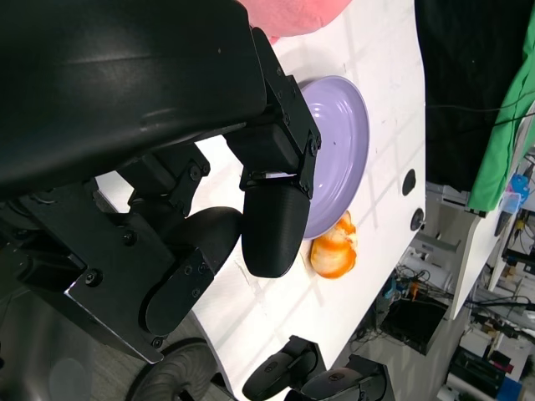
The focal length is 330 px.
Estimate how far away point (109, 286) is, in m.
0.078
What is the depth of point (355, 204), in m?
0.548
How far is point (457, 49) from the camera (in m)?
0.784
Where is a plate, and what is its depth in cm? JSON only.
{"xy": [339, 141], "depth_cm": 45.1}
